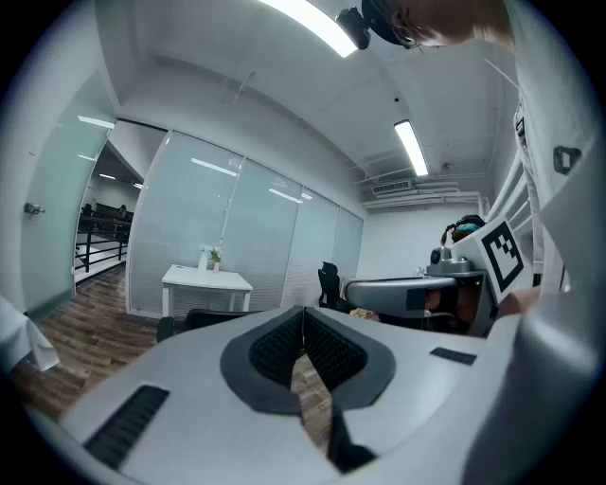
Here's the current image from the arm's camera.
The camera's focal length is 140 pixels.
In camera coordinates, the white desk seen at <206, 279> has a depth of 113.0 centimetres.
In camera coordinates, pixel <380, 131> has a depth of 179.8 centimetres.
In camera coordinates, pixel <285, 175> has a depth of 208.4 centimetres.
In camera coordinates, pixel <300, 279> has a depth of 235.8 centimetres.
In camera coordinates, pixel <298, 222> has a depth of 228.8 centimetres.
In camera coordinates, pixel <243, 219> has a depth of 175.6 centimetres.
